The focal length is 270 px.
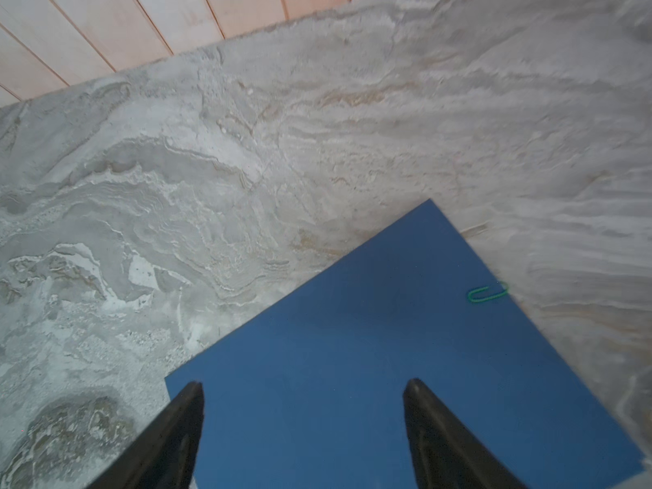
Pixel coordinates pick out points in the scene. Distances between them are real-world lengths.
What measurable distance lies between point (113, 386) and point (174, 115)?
225 millimetres

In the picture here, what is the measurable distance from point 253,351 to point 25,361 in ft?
0.665

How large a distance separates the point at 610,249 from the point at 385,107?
0.160 metres

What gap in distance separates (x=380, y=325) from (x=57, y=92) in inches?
17.43

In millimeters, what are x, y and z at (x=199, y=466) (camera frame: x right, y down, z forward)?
(-79, 129, 166)

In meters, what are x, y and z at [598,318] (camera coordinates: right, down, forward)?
(0.143, 0.036, 0.157)

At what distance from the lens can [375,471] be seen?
151 mm

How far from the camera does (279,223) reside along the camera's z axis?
0.204 meters

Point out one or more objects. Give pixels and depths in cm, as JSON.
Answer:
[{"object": "green paperclip", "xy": [487, 294], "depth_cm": 16.7}, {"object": "dark blue sheet", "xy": [396, 359], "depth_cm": 16.4}]

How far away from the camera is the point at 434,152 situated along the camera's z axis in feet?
0.650

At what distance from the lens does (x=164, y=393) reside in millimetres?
182

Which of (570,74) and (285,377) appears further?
(570,74)

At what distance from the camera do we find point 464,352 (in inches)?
6.31

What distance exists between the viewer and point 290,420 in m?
0.165

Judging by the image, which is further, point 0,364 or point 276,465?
point 0,364

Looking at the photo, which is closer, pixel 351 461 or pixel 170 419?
pixel 170 419

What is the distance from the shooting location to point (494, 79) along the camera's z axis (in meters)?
0.206

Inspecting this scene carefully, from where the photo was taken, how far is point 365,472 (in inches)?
5.98
